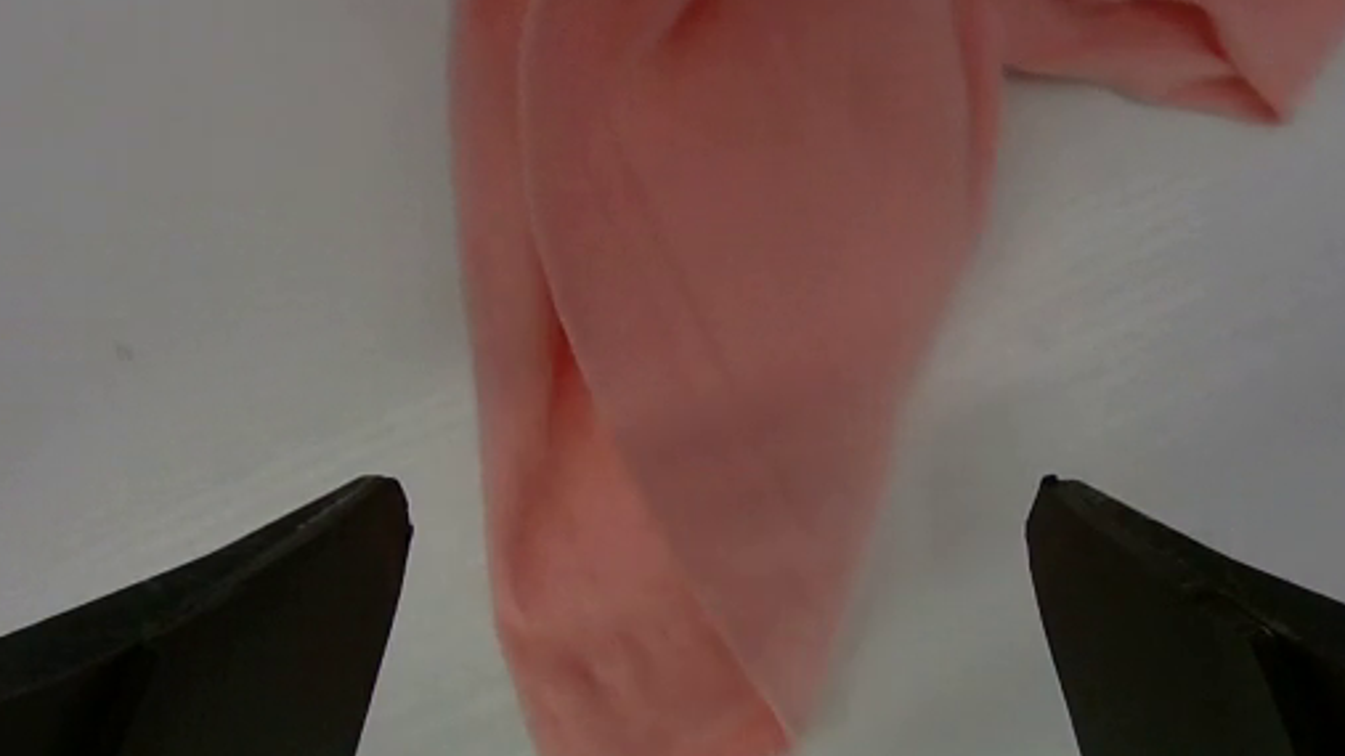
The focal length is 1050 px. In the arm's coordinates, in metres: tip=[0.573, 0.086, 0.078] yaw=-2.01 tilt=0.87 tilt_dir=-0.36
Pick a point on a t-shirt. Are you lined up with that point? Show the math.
T-shirt: pixel (722, 232)
Where the gripper would land if it went straight down: (748, 463)
Error right in the picture ≈ -0.005 m
Error up in the picture ≈ 0.046 m
Picture right, in the arm's axes = (cos(yaw), sin(yaw)) = (cos(-2.01), sin(-2.01)) = (-0.425, -0.905)
Picture up, in the arm's axes = (-sin(yaw), cos(yaw)) = (0.905, -0.425)
Move = error right × picture right + error up × picture up = -0.005 × (-0.425, -0.905) + 0.046 × (0.905, -0.425) = (0.044, -0.015) m
Target = tip + move = (0.573, 0.086) + (0.044, -0.015) = (0.617, 0.071) m
Length of the move = √(0.044² + (-0.015)²) = 0.046 m
Lined up (within 0.02 m)? 0.046 ≥ 0.02, so no
